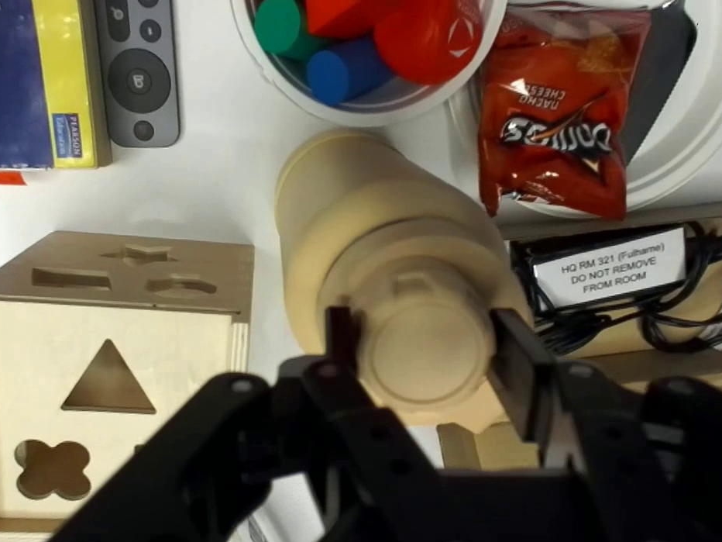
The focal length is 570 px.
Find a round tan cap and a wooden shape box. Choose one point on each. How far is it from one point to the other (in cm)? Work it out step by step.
Round tan cap: at (426, 343), depth ≈ 15.4 cm
Wooden shape box: at (96, 330), depth ≈ 28.7 cm
Offset across the image ≈ 14.1 cm
Depth offset = 28.7 − 15.4 = 13.3 cm
Distance = √(offset across the image² + depth offset²) = √(14.1² + 13.3²) = 19.4 cm
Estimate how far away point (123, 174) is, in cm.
38.8
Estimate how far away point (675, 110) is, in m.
0.41
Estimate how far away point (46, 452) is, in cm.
30.9
